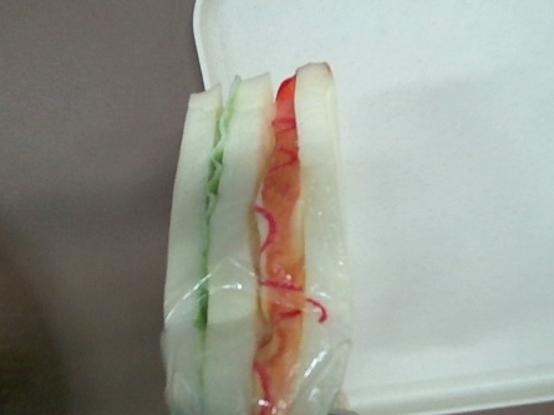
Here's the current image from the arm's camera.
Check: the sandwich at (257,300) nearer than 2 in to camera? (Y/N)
N.
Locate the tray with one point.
(523,163)
